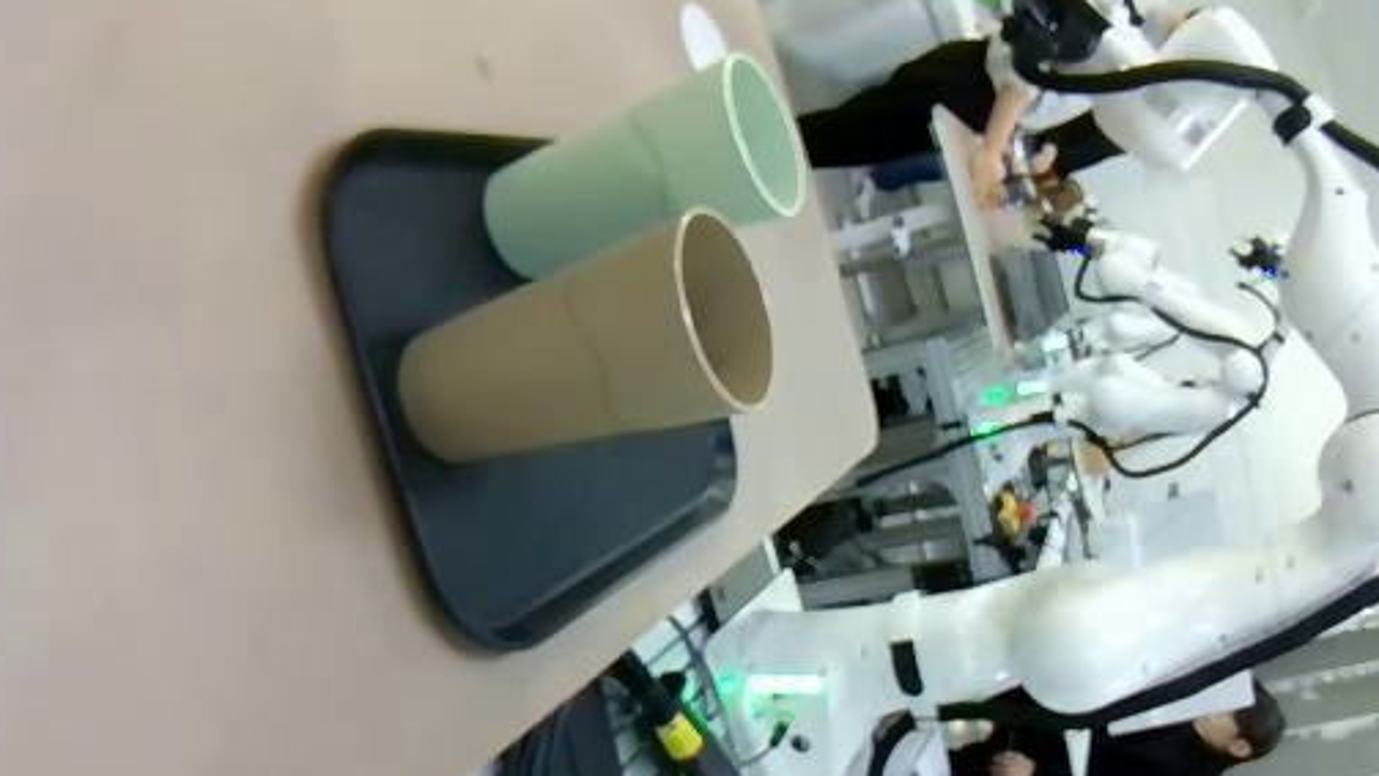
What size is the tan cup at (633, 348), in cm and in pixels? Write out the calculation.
True size: about 16.9 cm
Endpoints: (422, 443), (760, 292)
Apparent size = sqrt((760 - 422)^2 + (443 - 292)^2) = 370 px
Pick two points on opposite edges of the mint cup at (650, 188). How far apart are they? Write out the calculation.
True size: about 17.3 cm
Endpoints: (505, 261), (790, 120)
Apparent size = sqrt((790 - 505)^2 + (261 - 120)^2) = 318 px
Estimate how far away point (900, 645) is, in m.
0.94
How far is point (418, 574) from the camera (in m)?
0.44
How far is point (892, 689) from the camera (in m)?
0.95
